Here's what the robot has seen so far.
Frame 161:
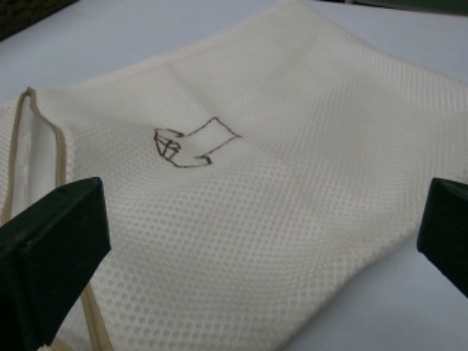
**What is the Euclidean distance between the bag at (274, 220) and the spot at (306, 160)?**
0.053 m

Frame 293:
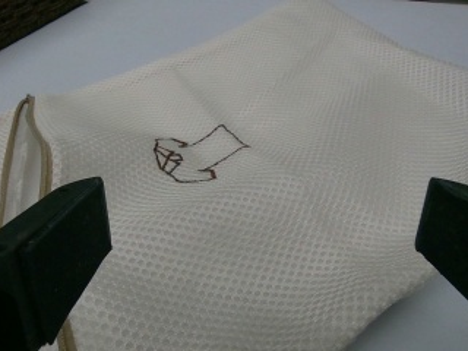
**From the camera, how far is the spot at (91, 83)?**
0.303 m

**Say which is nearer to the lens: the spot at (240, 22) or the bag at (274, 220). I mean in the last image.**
the bag at (274, 220)

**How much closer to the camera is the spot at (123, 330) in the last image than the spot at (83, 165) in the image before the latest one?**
0.042 m

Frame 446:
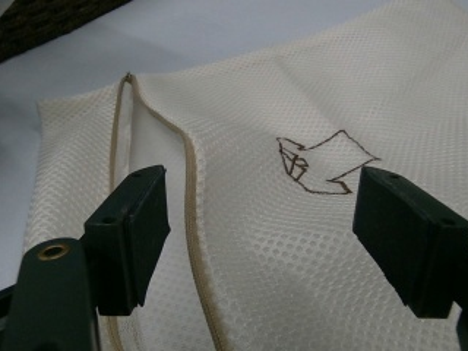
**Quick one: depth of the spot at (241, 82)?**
0.254 m

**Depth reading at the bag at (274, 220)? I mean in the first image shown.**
0.183 m

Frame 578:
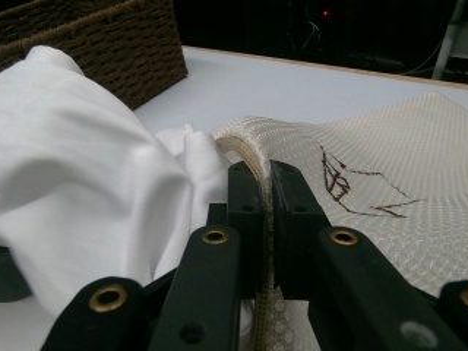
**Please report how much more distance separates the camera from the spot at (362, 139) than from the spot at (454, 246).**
0.101 m

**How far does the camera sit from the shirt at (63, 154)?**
0.127 m

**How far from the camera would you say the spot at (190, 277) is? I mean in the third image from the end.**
0.149 m

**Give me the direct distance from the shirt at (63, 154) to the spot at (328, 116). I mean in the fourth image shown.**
0.295 m

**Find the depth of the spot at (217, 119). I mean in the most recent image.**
0.380 m

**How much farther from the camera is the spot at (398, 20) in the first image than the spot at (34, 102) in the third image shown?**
0.102 m

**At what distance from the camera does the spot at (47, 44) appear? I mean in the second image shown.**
0.374 m

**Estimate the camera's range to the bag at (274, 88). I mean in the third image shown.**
0.246 m

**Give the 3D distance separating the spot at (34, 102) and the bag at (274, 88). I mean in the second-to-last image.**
0.201 m

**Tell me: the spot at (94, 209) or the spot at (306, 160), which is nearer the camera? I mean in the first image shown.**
the spot at (94, 209)

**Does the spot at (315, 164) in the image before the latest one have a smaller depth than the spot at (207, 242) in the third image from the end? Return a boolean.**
false

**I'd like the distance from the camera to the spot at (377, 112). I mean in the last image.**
0.341 m

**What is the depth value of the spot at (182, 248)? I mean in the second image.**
0.156 m

